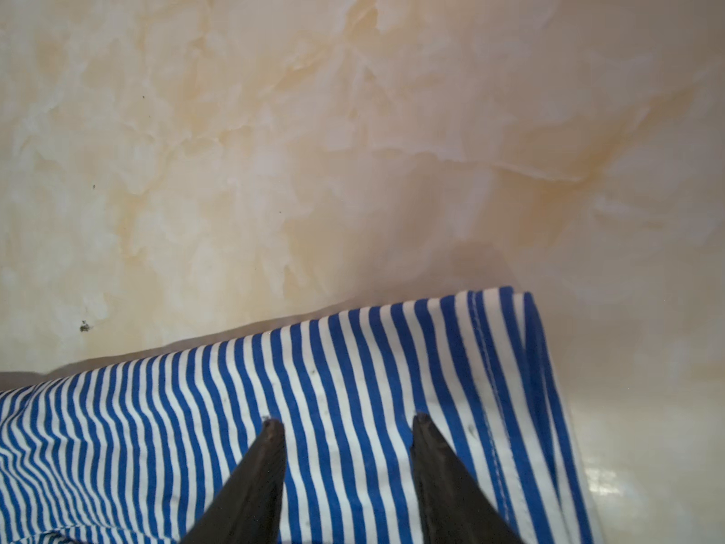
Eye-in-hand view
What distance is pixel column 625, row 131 from the camera at? Round it. Approx. 10 centimeters
I want to know how far pixel column 548, row 235 is from the camera. Round it. Approx. 11 centimeters
Depth estimate for pixel column 312, row 93, please. Round it. Approx. 12 centimeters
Of pixel column 7, row 318 and pixel column 103, row 205, which sits deeper in the scene? Pixel column 7, row 318
Need depth of pixel column 495, row 438 from the camera. Round it. Approx. 11 centimeters
